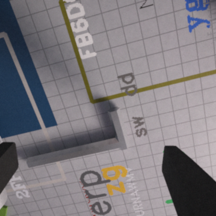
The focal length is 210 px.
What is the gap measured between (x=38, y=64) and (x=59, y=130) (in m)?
0.05

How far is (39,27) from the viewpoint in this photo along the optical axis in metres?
0.12

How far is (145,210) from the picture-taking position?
167 millimetres

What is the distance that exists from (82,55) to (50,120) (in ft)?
0.16

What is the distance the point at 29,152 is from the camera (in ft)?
0.50

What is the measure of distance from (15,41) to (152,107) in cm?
9.2

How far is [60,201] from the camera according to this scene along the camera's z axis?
6.57 inches

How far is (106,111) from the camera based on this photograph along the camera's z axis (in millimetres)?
139

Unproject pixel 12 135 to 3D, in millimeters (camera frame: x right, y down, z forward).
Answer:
(-66, 19, 148)

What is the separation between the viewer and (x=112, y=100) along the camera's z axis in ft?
0.45

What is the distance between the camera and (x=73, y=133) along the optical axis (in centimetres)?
14.5

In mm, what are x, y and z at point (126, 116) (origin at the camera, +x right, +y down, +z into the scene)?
(12, 6, 139)

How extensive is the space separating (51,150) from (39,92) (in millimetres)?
44

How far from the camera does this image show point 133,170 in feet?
0.51

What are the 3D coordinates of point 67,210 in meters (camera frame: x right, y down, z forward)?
(-0.032, 0.082, 0.170)

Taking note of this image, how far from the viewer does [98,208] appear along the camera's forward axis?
0.17 metres
